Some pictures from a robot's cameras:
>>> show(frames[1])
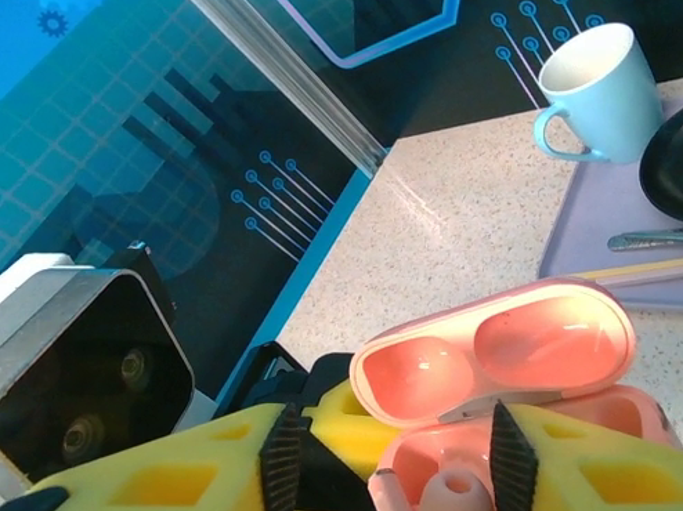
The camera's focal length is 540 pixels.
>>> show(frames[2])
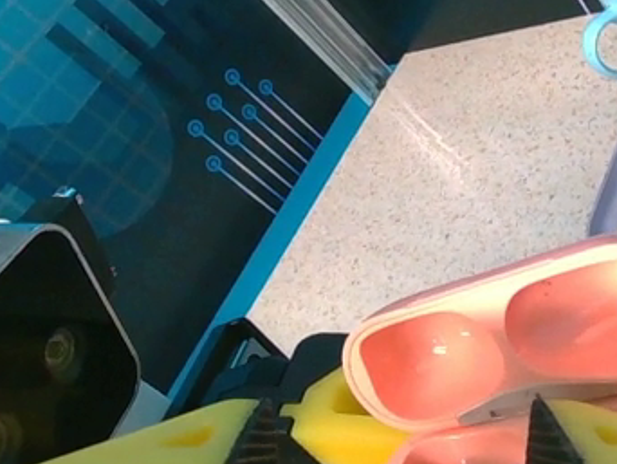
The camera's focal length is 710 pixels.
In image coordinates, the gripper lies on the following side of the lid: left.
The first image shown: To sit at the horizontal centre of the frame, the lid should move left.
